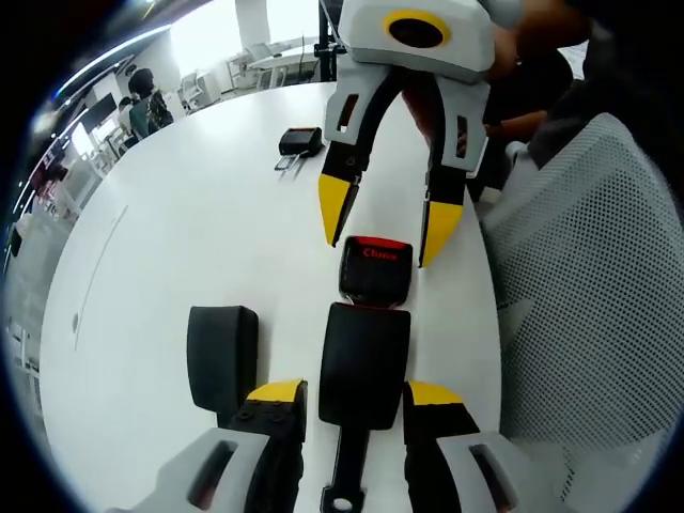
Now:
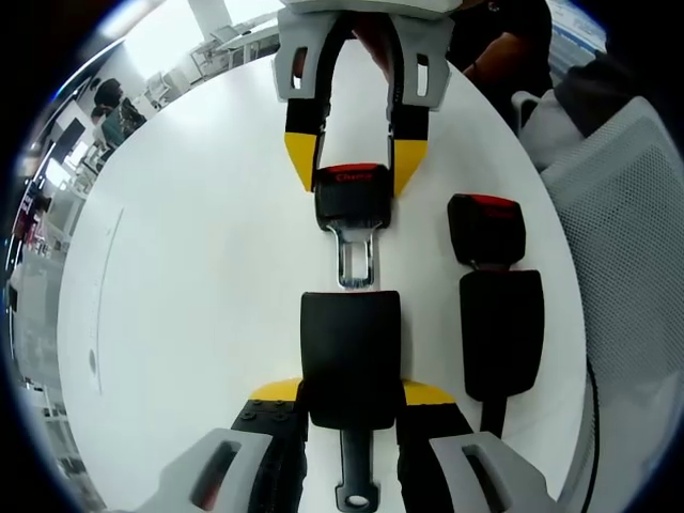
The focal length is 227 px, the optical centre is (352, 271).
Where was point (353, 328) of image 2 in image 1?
[228, 324]
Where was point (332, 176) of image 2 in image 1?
moved
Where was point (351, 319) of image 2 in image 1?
[229, 317]
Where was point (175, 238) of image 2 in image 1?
[157, 241]
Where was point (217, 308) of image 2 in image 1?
[169, 298]
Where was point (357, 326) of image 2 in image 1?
[231, 323]
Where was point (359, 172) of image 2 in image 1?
moved
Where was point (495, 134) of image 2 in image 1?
hidden
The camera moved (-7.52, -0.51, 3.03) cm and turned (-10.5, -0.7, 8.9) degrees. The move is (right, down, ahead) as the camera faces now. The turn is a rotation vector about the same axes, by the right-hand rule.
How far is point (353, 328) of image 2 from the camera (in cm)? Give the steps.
Same point in image 1: (228, 324)
Lens distortion: too large to triangulate
Depth ≈ 10.5 cm
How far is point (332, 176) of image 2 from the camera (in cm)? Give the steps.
Same point in image 1: it moved, so can't triangulate
Depth ≈ 14.2 cm
